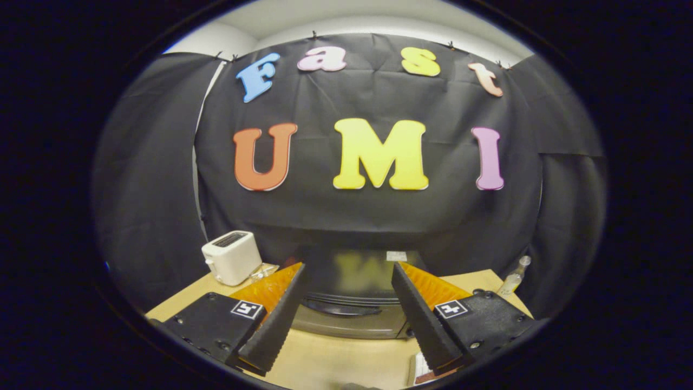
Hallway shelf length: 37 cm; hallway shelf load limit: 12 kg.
Prompt: Would you say the toaster oven at pixel (x=352, y=303) or the spot at pixel (x=465, y=95) is farther from the camera?
Response: The spot at pixel (x=465, y=95) sits farther back.

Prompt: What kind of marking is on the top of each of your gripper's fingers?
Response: A black-and-white square marker

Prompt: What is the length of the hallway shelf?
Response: The hallway shelf is 37 cm long.

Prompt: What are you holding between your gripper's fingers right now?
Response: Nothing

Prompt: Can you tell if the white toaster at pixel (x=231, y=256) is more than 92cm away from the camera? (yes/no)
Response: No

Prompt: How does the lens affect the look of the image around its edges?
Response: The fisheye lens gives a curved, distorted view surrounded by black at the edges.

